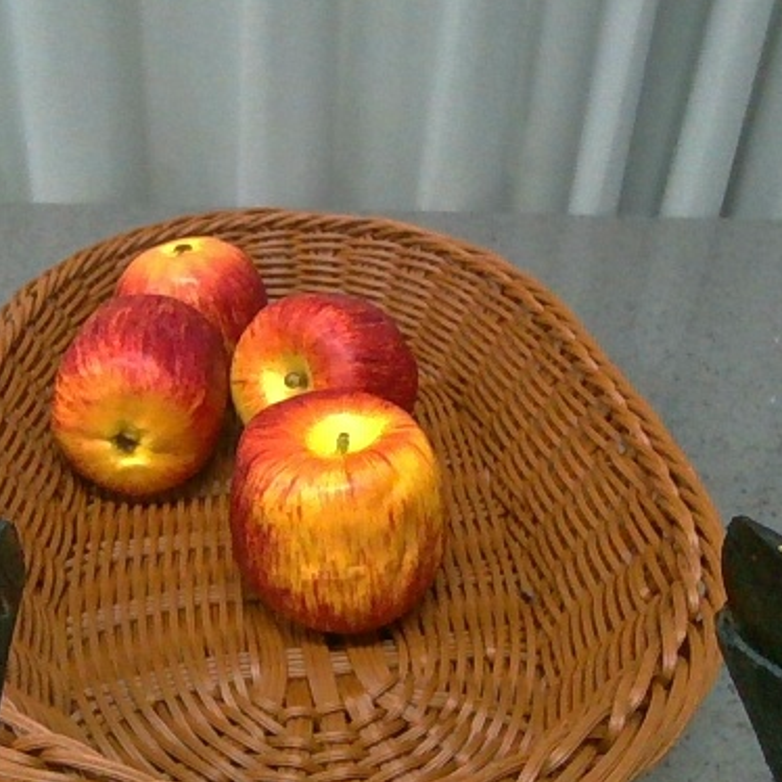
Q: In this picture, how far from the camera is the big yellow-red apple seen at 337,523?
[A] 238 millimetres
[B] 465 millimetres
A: [A] 238 millimetres
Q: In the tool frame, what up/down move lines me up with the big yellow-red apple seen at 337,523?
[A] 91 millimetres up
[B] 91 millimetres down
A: [B] 91 millimetres down
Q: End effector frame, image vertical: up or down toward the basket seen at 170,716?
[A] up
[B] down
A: [B] down
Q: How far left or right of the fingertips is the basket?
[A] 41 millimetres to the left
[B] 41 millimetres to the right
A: [A] 41 millimetres to the left
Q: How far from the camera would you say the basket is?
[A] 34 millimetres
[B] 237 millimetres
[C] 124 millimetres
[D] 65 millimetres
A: [B] 237 millimetres
